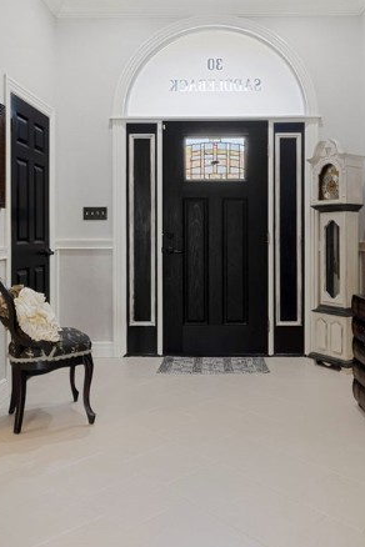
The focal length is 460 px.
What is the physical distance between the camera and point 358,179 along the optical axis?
3.86 m

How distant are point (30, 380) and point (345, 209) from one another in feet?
9.87

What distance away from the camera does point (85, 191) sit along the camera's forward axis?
451 centimetres

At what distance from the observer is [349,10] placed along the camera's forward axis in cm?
411

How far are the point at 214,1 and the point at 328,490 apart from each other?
4135 millimetres

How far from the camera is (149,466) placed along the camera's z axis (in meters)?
2.50

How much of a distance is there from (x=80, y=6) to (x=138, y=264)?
8.30ft

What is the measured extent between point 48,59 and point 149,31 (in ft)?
3.27

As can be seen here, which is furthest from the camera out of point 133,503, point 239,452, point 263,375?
point 263,375

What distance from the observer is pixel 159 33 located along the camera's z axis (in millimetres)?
4305

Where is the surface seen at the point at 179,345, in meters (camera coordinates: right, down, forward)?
(-0.02, 0.69, 4.62)

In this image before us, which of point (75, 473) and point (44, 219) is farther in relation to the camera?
point (44, 219)

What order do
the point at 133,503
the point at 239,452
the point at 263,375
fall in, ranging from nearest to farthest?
the point at 133,503 → the point at 239,452 → the point at 263,375

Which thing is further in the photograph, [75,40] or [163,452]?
[75,40]

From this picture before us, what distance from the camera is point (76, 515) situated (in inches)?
83.3

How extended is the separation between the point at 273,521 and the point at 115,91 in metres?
3.81

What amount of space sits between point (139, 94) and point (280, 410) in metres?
3.20

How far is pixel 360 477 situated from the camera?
2.33 metres

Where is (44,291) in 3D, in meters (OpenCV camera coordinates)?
(-1.25, 0.15, 4.31)

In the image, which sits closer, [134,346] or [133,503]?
[133,503]

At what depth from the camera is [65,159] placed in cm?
449

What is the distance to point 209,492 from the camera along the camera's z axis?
225cm

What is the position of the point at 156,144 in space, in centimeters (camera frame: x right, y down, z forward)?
(-24, -126, 440)
